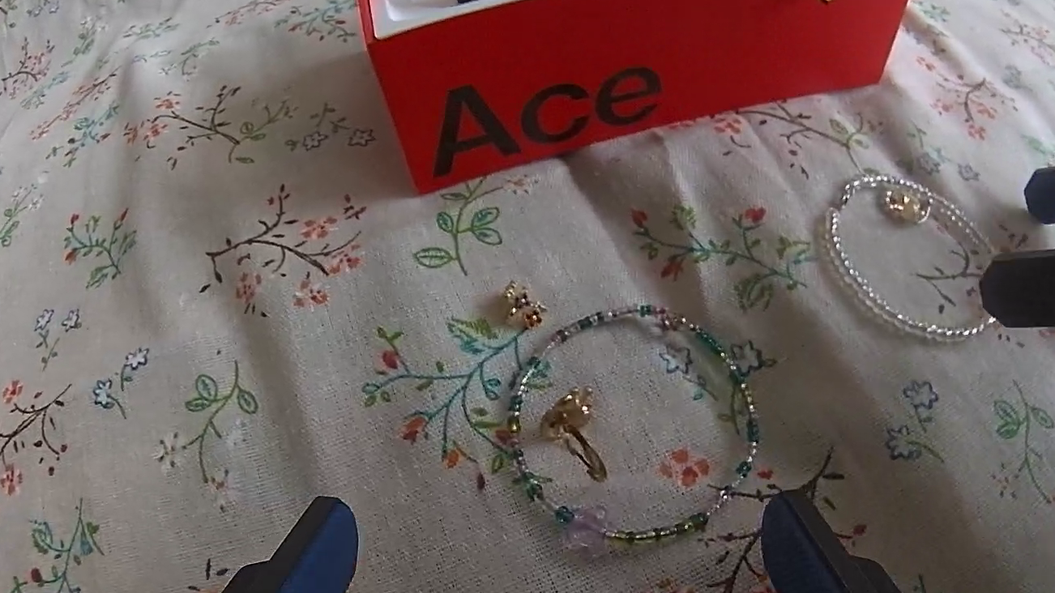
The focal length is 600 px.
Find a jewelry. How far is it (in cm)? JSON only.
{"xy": [586, 529], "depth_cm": 12.6}
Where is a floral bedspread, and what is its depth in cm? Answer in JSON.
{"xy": [194, 309], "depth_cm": 15.5}
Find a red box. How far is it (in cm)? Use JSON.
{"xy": [531, 72], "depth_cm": 15.1}
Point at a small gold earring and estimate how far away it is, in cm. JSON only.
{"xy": [568, 415], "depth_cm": 14.1}
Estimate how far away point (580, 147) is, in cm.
18.3
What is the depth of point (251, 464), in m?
0.13
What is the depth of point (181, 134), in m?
0.19
